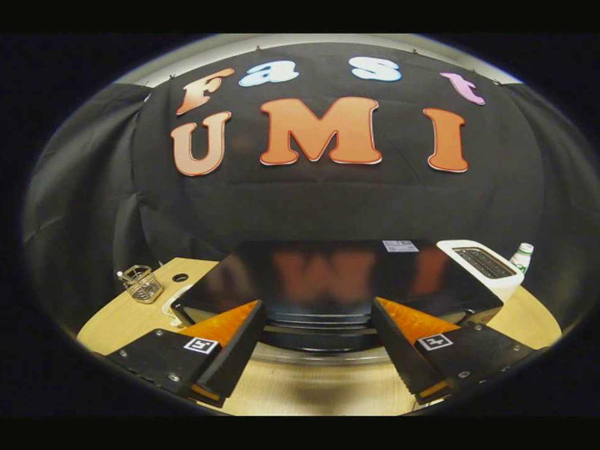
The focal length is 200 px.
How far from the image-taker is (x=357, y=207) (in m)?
0.65

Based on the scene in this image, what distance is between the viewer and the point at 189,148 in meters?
0.73

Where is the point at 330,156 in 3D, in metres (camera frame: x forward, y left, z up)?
(0.613, -0.092, 0.250)

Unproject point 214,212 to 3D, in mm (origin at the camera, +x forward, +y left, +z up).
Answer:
(778, 349, 59)

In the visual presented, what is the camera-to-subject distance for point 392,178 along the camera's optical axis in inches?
23.36

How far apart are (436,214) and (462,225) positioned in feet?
0.43

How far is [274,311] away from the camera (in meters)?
0.17

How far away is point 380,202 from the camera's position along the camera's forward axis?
0.62 m

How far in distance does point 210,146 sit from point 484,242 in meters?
1.17

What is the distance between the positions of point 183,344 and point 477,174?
872mm

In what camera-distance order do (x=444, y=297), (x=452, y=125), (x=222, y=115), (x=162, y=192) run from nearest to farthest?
(x=444, y=297), (x=452, y=125), (x=222, y=115), (x=162, y=192)

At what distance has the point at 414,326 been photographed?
3.66 inches

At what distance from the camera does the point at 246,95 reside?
0.60 metres

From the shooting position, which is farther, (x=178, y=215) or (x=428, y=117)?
(x=178, y=215)

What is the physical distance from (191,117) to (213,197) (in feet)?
1.46

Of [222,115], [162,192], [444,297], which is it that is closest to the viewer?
[444,297]

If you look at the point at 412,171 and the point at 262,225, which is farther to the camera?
the point at 262,225

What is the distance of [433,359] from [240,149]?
77.6cm

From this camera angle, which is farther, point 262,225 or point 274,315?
point 262,225

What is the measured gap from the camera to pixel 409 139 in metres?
0.54

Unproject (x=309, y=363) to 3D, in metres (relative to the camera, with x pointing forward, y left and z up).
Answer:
(0.270, -0.009, -0.268)

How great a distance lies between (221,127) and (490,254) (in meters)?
0.95

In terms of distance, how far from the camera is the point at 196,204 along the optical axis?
0.79m
